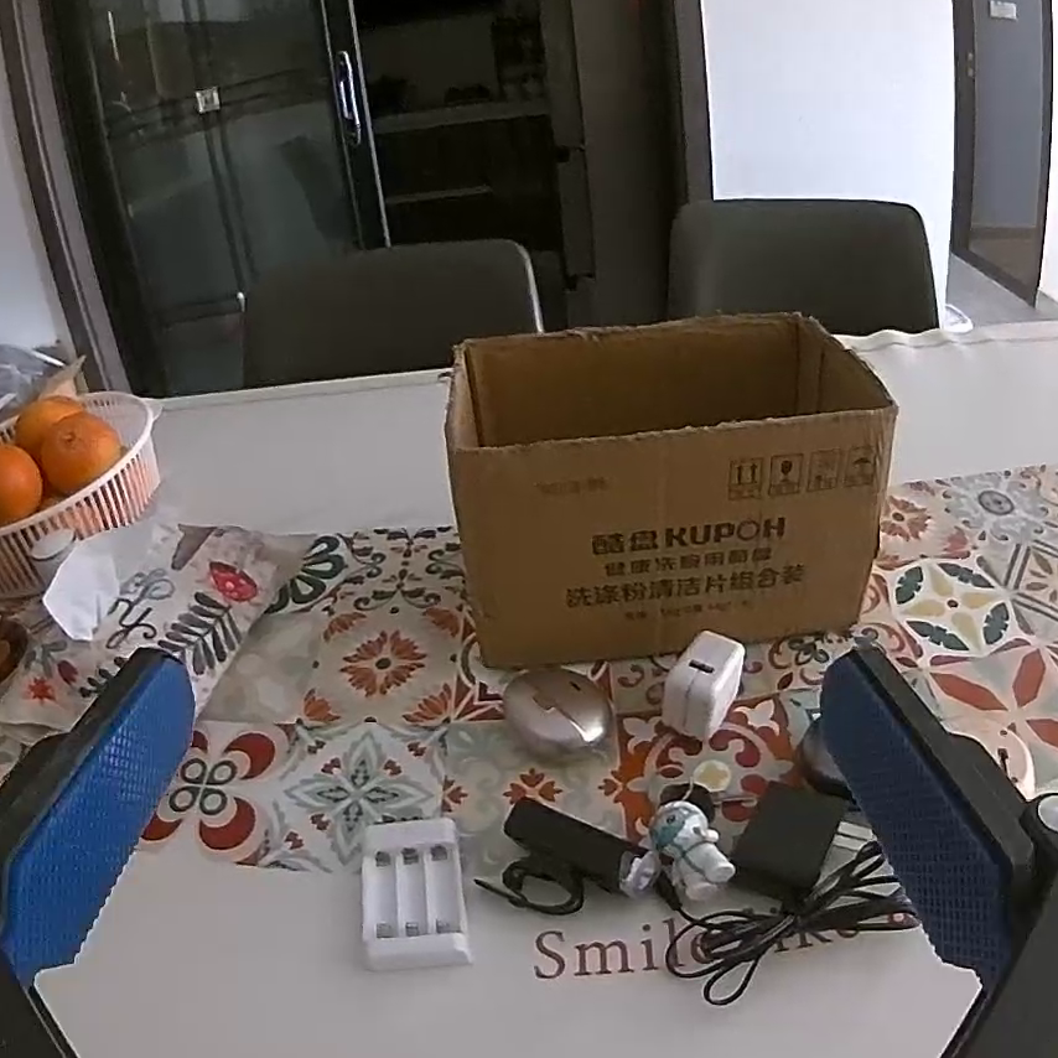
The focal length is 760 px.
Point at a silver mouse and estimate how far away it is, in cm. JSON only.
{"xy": [559, 711], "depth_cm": 37.3}
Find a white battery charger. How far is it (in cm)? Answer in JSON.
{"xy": [411, 892], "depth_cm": 30.9}
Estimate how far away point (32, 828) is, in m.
0.064
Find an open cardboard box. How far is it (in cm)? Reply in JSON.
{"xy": [669, 489], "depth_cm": 37.2}
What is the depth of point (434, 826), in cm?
33.1
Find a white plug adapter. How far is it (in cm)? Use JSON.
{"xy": [703, 682], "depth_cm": 35.8}
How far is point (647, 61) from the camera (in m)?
1.594
